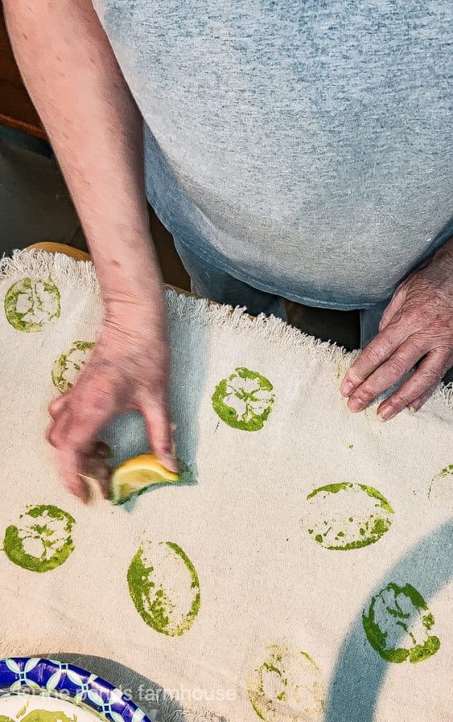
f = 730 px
Question: The cut lemon slice is how far from the camera?
Options: 63.0 cm | 118.2 cm
Answer: 63.0 cm

Question: Work out how far the spot at (77, 359) is from the camera's viewpoint.
Options: 24.3 cm | 49.3 cm | 70.2 cm | 34.6 cm
Answer: 70.2 cm

Question: The spot at (377, 355) is how far from the camera?
Options: 44.1 cm | 67.9 cm
Answer: 67.9 cm

Question: Give me the depth of the spot at (191, 489).
Options: 65.2 cm | 41.4 cm
Answer: 65.2 cm

Question: how far away is the spot at (376, 579) from the camera in this shot
Options: 35.3 cm | 63.0 cm
Answer: 63.0 cm

